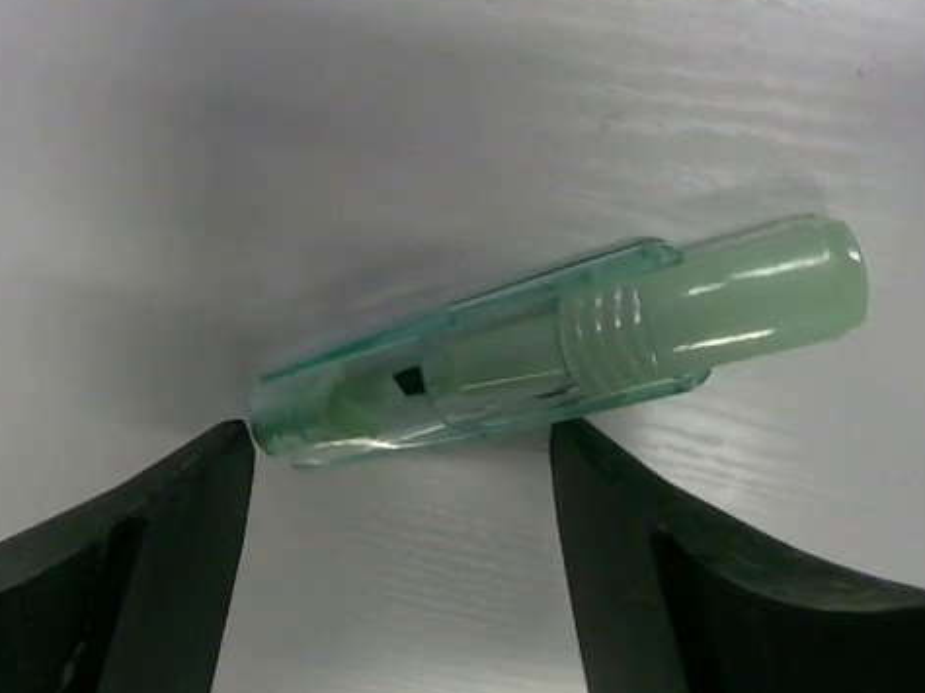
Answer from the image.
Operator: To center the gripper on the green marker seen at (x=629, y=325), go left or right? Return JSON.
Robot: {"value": "right"}
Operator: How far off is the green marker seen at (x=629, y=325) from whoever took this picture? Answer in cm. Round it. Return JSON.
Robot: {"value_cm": 13}
